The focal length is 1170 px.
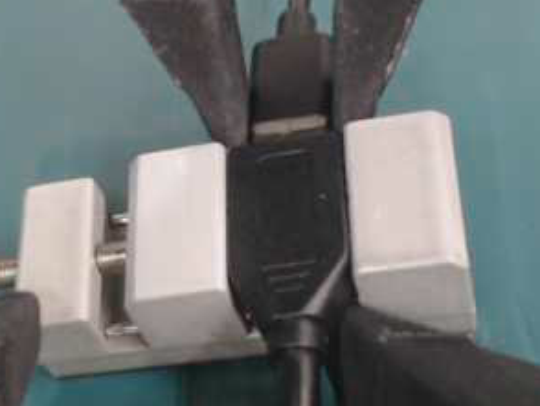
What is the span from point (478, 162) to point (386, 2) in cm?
4.2

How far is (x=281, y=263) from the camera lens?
15.4cm

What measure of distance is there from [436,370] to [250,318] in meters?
0.042

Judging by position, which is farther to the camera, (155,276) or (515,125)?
(515,125)

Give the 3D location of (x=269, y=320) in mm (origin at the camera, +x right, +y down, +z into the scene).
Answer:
(0, 15, 150)

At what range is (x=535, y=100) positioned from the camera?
0.192 m

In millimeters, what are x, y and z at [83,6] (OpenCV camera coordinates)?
(-35, -37, 219)

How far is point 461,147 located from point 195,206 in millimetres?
50

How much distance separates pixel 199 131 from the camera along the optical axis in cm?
19.8

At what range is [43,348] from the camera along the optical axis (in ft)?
0.545

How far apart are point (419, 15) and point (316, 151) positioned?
0.053m

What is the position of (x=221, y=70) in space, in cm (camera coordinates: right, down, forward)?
(-0.7, -1.8, 15.9)

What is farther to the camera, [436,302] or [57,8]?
[57,8]

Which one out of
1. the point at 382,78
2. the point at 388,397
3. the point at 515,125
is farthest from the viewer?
the point at 515,125

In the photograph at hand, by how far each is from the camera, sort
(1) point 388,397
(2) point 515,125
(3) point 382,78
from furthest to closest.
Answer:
(2) point 515,125 > (3) point 382,78 > (1) point 388,397

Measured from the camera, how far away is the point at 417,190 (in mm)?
154

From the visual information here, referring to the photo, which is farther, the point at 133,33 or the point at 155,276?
the point at 133,33

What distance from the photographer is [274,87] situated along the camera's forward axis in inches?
6.79

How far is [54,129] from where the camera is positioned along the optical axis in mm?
204

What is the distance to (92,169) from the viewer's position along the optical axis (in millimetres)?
197

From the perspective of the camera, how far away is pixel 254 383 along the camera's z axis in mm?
171

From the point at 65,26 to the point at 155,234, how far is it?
72 millimetres

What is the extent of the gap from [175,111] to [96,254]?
0.140 feet
